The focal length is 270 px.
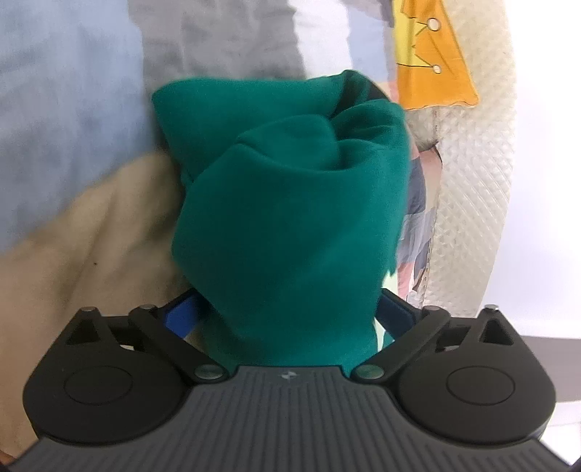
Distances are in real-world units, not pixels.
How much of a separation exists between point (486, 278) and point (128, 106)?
1.564 metres

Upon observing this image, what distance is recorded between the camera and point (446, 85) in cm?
74.5

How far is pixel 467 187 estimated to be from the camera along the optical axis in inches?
39.62

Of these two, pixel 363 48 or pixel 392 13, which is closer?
pixel 363 48

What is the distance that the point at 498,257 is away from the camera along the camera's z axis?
44.39 inches

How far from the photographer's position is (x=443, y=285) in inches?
50.78

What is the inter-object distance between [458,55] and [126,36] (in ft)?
3.411

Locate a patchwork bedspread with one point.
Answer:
[91,127]

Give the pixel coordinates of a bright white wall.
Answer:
(545, 145)

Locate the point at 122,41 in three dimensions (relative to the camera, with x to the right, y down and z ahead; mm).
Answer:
(-80, -89, 88)

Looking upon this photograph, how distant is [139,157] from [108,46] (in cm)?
6.4

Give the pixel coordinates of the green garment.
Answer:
(291,218)

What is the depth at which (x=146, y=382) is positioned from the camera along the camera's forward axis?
52mm

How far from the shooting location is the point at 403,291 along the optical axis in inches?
38.52

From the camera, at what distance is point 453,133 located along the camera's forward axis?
922 mm

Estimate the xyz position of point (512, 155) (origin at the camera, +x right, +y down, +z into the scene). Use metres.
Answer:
(0.943, -0.315, 0.851)

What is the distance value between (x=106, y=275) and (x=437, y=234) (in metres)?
1.309

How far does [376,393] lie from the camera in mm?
53

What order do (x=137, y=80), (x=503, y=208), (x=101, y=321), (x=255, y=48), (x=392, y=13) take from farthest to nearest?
(x=503, y=208)
(x=392, y=13)
(x=255, y=48)
(x=137, y=80)
(x=101, y=321)

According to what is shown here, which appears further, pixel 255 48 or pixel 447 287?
pixel 447 287
